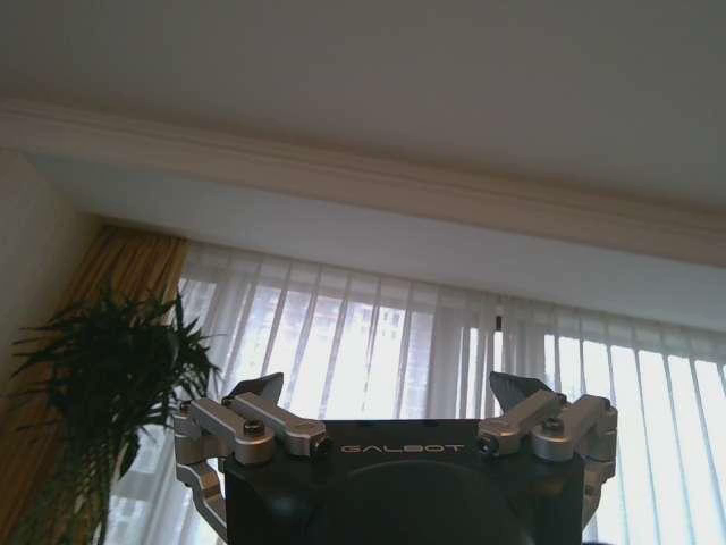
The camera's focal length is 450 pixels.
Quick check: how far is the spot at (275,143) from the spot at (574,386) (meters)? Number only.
2.15
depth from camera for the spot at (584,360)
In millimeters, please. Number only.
2713
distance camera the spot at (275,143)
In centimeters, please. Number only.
203
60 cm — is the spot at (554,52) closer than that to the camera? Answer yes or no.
no
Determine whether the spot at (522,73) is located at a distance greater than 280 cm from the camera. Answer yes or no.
no
